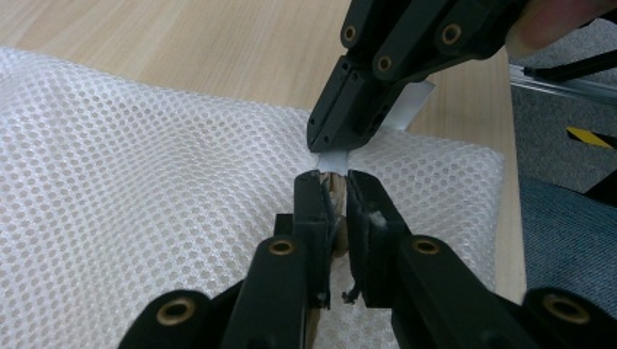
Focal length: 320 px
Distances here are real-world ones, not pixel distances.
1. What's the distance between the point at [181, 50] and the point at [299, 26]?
70 millimetres.
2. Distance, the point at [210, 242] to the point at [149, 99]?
80 millimetres.
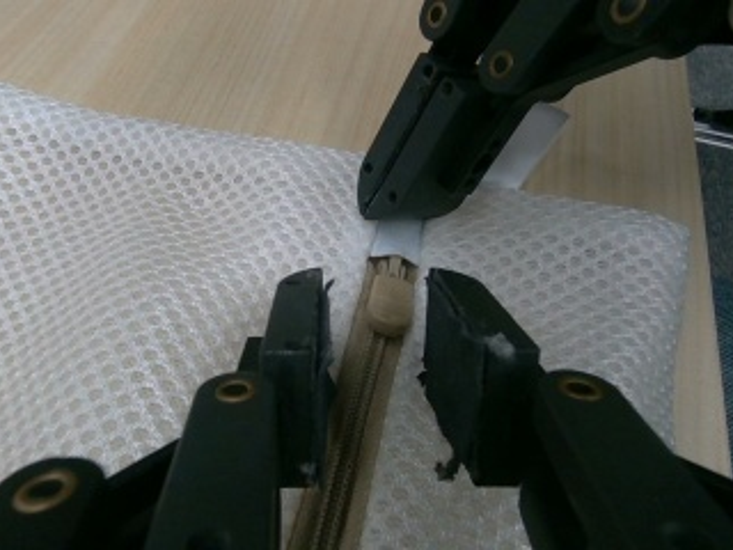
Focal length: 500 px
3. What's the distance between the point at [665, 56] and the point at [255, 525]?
92 millimetres.
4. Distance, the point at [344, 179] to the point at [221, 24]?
88 millimetres.
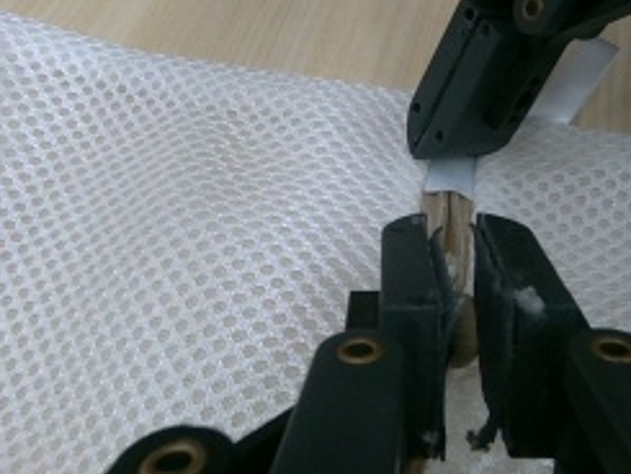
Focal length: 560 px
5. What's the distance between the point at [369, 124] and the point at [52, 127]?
86 millimetres.
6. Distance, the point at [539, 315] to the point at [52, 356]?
113 millimetres.
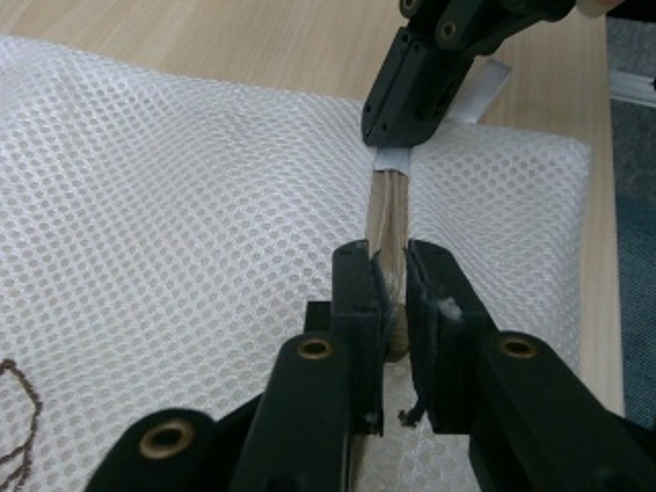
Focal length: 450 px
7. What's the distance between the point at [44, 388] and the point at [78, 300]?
28 millimetres.
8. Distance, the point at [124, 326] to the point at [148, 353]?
19 millimetres.
